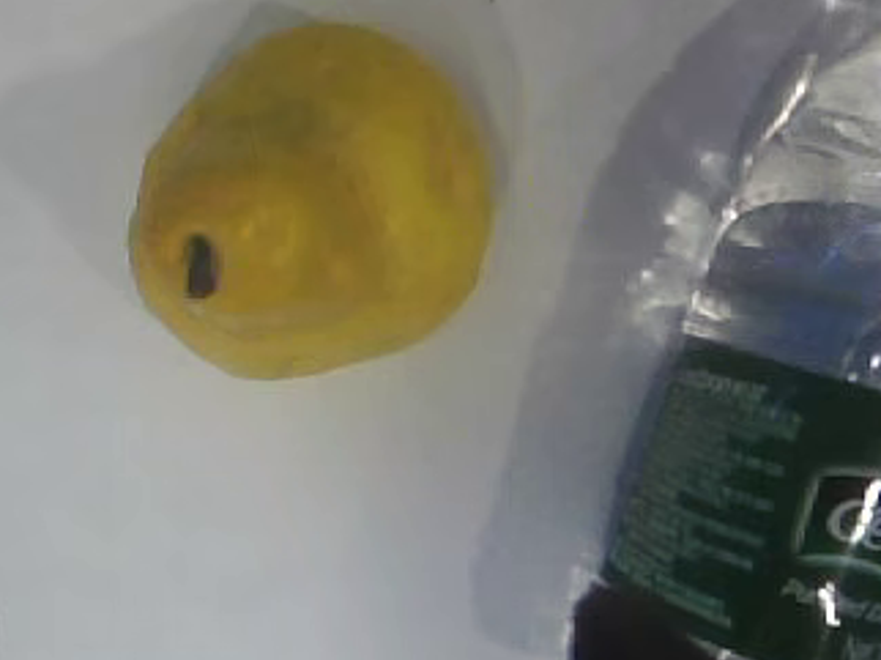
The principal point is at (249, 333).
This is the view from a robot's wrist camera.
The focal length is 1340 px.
- What is the 3D position of the yellow pear relative to the camera, given as x, y, z in millimeters with axes x right, y down, z forward?
= 11, -19, 229
- camera frame is x right, y down, z forward. where is the bottle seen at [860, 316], in millimeters?
= 112, -3, 248
